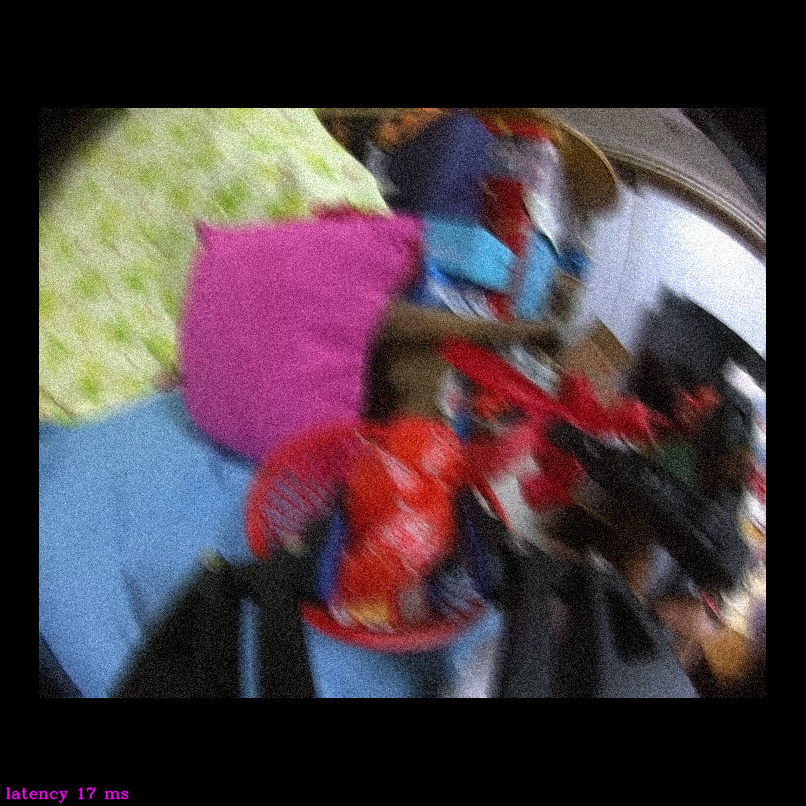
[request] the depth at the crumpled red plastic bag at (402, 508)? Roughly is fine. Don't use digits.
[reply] Nine centimetres
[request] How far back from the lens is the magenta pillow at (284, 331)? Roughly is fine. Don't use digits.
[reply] Twenty-eight centimetres
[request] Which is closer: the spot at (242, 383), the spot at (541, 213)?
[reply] The spot at (242, 383)
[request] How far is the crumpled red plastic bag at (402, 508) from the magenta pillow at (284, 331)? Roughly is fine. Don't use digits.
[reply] Twenty-six centimetres
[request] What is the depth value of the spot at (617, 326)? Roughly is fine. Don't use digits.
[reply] One hundred sixty-seven centimetres
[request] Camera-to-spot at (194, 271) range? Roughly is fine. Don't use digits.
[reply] Thirty centimetres
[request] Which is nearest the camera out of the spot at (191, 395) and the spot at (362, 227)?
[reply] The spot at (362, 227)
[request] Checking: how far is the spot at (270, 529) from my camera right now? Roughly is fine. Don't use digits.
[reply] Twenty centimetres
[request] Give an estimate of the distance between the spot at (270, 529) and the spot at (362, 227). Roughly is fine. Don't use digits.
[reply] Thirty-two centimetres
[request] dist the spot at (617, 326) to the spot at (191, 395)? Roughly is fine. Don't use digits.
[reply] Two hundred fifty-eight centimetres
